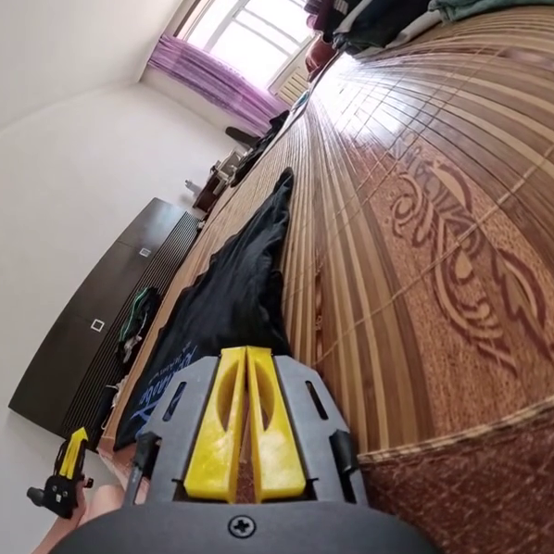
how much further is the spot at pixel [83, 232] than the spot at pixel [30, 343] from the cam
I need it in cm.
79
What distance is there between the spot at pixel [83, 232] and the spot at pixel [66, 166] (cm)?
107
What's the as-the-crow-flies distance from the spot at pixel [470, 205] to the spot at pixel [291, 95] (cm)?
526
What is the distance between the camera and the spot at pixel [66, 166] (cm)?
241
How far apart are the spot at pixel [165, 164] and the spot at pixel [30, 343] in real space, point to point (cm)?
299
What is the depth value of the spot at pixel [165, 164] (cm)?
350
